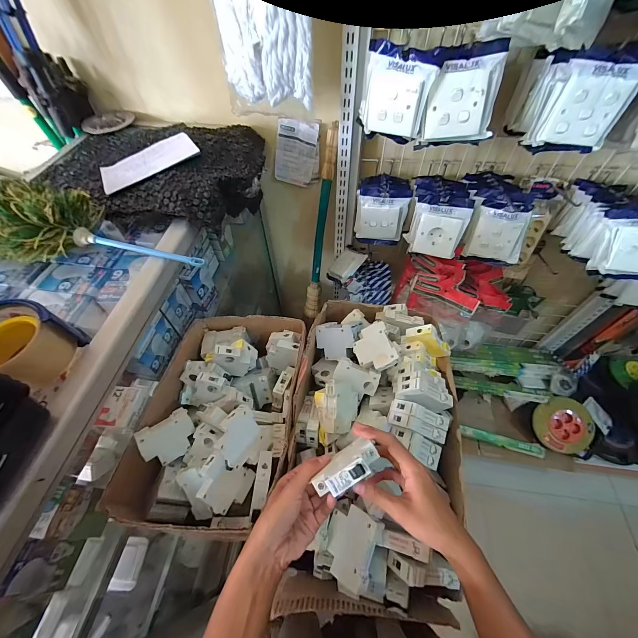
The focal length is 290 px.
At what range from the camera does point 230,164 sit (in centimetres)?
58.1

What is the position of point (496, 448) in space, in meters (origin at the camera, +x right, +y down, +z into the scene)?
(0.724, 0.531, 1.200)

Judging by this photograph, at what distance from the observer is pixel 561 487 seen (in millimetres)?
1325

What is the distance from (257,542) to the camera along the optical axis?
0.913ft

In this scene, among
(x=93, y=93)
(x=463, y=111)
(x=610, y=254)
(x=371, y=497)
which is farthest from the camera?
(x=93, y=93)

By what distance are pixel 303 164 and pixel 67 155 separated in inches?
21.55

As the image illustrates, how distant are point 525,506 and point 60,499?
179.9cm

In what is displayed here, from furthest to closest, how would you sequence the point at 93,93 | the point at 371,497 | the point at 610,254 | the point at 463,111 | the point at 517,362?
1. the point at 517,362
2. the point at 93,93
3. the point at 610,254
4. the point at 463,111
5. the point at 371,497

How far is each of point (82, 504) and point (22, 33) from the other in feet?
2.911

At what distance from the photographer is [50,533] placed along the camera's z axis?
0.369 m

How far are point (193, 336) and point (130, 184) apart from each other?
0.295 m

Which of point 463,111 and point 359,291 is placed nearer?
point 463,111

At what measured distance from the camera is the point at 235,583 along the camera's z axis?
263 mm

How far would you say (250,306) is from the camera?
103.0cm

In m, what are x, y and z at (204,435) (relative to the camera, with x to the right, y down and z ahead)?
(-0.176, 0.180, 0.454)

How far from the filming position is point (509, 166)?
0.741m

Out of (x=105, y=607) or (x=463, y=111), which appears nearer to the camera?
(x=463, y=111)

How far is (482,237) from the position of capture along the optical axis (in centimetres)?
66.3

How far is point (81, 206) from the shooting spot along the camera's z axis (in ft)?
1.478

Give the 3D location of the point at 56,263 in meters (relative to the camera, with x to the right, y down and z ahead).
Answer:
(-0.499, -0.106, 0.559)

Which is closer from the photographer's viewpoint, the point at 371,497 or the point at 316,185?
the point at 371,497

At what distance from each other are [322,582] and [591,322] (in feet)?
4.367

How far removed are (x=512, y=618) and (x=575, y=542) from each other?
1562 mm
